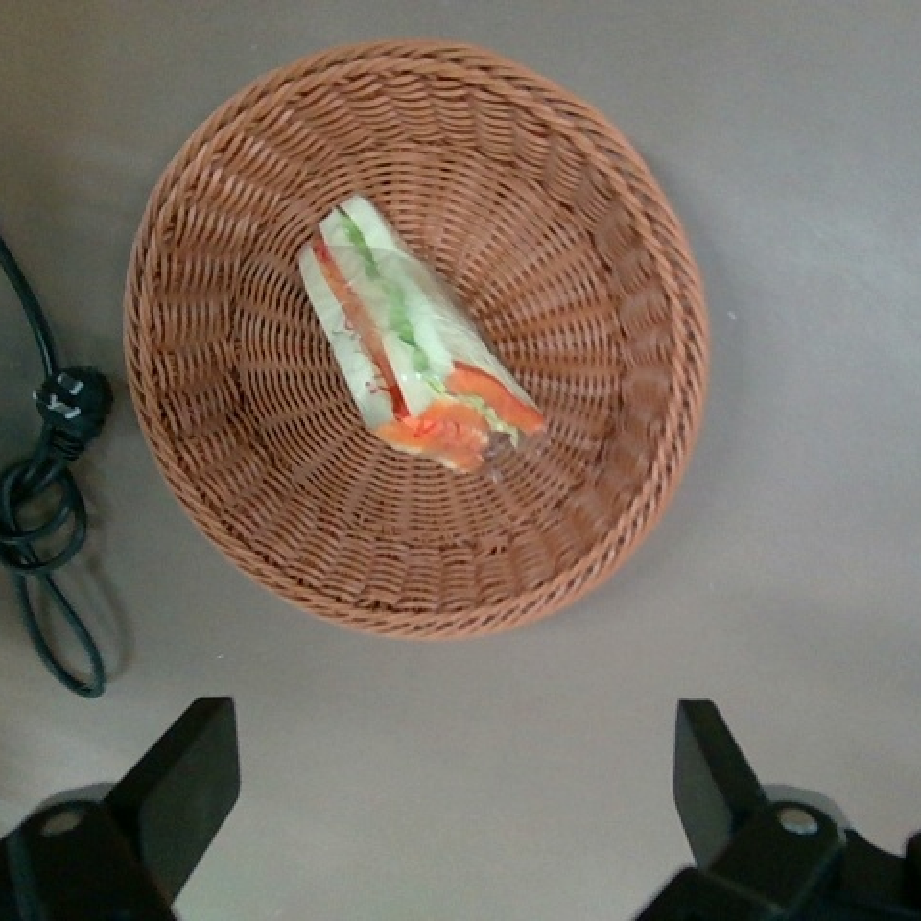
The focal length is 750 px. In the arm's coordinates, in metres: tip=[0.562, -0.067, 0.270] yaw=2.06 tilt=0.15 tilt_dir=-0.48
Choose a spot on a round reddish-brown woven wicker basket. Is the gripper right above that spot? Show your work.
Round reddish-brown woven wicker basket: pixel (321, 519)
Spot straight below the gripper: (550, 450)
Offset right in the image ≈ -0.135 m
Offset up in the image ≈ -0.045 m
Image right, in the arm's axes = (cos(yaw), sin(yaw)) = (cos(2.06), sin(2.06)) = (-0.470, 0.883)
Image up, in the arm's axes = (-sin(yaw), cos(yaw)) = (-0.883, -0.470)
Move = offset right * image right + offset up * image up = -0.135 * (-0.470, 0.883) + (-0.045) * (-0.883, -0.470) = (0.103, -0.098) m
New position = tip + move = (0.562, -0.067) + (0.103, -0.098) = (0.665, -0.165) m
Distance to move = sqrt(0.103^2 + (-0.098)^2) = 0.142 m
Lined up (within 0.02 m)? 0.142 >= 0.02, so no
